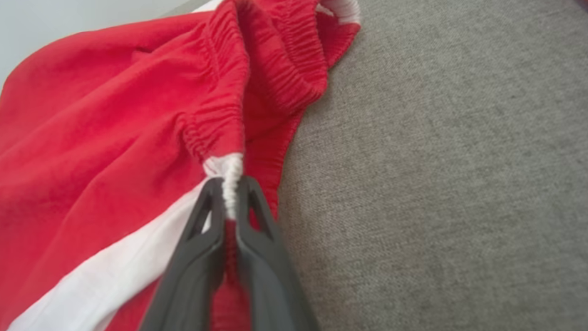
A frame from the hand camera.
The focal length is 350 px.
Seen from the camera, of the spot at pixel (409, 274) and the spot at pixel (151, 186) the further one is the spot at pixel (151, 186).
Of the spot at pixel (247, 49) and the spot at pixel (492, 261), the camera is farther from the spot at pixel (247, 49).
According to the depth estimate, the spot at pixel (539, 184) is 106 mm from the camera.
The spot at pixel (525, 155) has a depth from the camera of 111 mm.
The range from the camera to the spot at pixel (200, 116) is 120 mm.
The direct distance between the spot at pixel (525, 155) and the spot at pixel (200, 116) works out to 101 mm.
